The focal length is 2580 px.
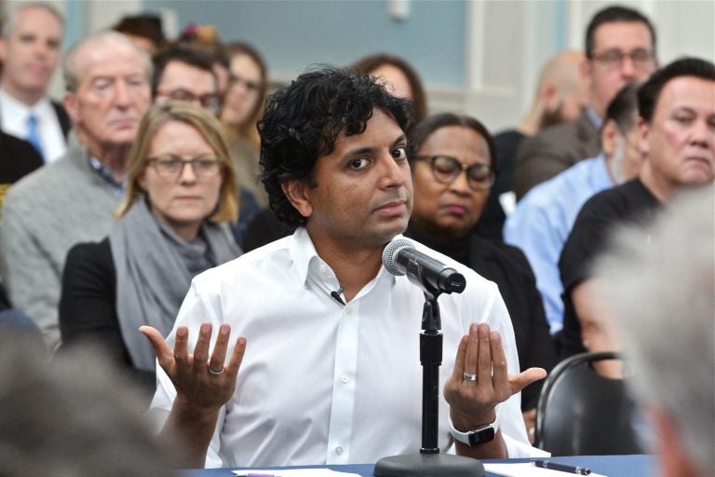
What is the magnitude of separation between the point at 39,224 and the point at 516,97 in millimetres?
8492

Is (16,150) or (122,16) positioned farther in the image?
(122,16)

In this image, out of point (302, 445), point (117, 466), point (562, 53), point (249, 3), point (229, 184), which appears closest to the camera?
point (117, 466)

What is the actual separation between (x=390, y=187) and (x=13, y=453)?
4125 mm

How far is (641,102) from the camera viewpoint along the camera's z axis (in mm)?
9328

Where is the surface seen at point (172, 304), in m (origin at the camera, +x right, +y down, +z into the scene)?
(-0.61, 0.22, 8.54)

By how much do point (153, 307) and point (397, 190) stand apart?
2574 millimetres

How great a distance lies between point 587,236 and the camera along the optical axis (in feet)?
28.9

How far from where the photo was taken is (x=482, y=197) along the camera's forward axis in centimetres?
893

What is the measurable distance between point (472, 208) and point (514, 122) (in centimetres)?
865

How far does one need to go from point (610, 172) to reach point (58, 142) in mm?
3036

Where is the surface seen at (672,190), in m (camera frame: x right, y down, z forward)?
(1.08, -0.16, 8.86)

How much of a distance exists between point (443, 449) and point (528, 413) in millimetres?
2253

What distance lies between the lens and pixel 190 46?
1127 cm

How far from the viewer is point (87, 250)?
838 cm

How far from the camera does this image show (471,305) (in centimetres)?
602

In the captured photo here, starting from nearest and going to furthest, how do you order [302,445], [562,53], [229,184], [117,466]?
[117,466] → [302,445] → [229,184] → [562,53]

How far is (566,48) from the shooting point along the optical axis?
16.9m

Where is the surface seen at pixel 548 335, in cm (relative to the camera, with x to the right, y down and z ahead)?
(61, 31, 830)

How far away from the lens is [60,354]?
6.70ft

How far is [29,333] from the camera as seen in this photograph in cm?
211

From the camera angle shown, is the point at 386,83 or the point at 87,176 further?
the point at 87,176

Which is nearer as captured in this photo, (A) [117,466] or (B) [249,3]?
(A) [117,466]
